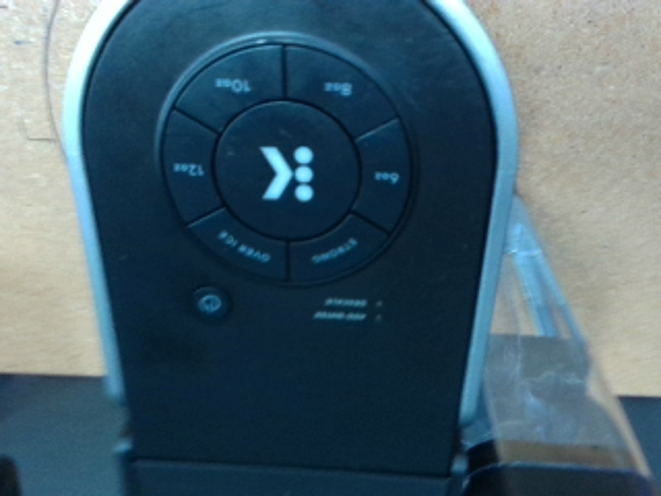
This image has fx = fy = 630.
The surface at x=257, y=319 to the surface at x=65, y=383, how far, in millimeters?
roughly 481 millimeters
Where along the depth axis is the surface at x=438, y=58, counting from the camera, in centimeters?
roughly 15.3 centimeters
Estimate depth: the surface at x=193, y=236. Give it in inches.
roughly 7.0 inches
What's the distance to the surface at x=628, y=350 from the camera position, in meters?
roughly 0.558 meters
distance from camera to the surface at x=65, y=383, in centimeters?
roughly 59.7 centimeters
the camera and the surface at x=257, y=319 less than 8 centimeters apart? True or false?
false
